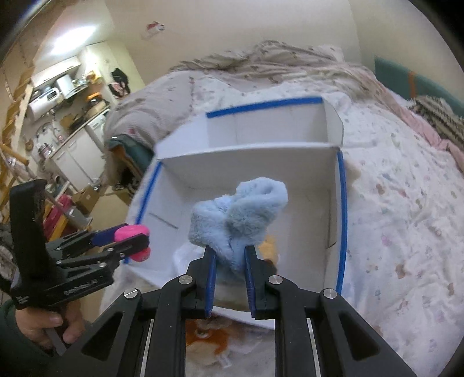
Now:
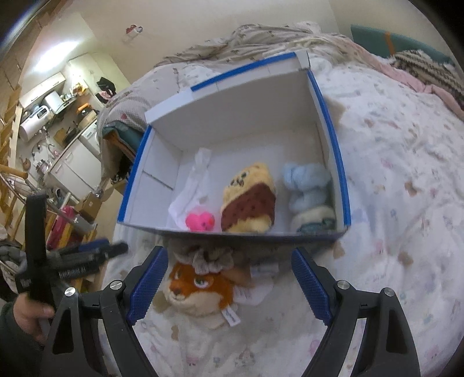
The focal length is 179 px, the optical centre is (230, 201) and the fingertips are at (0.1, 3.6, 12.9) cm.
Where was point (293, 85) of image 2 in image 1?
[319, 156]
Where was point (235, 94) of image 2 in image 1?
[257, 156]
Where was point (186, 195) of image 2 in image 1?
[191, 243]
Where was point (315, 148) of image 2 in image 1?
[323, 221]
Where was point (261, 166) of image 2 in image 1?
[270, 240]
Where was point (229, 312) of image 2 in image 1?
[223, 357]
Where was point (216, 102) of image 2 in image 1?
[235, 158]
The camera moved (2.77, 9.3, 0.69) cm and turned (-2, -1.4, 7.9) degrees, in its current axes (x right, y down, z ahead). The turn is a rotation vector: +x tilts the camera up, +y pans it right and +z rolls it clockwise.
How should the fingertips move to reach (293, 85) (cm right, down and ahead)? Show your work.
In image 1: (319, 156)
Lens distortion: too large to triangulate
Depth: about 22.3 cm
Right of the camera: about 9.8 cm
Down from the camera: about -18.1 cm
From the fingertips = (right, down, depth) - fingertips = (9.8, -18.1, 22.3) - (0.1, 3.6, 12.9) = (9.7, -21.7, 9.4) cm
Between the fingers? no
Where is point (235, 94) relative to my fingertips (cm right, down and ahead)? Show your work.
In image 1: (257, 156)
Lens distortion: too large to triangulate
Depth: about 26.1 cm
Right of the camera: about 0.9 cm
Down from the camera: about -17.8 cm
From the fingertips = (right, down, depth) - fingertips = (0.9, -17.8, 26.1) - (0.1, 3.6, 12.9) = (0.8, -21.4, 13.2) cm
Between the fingers? no
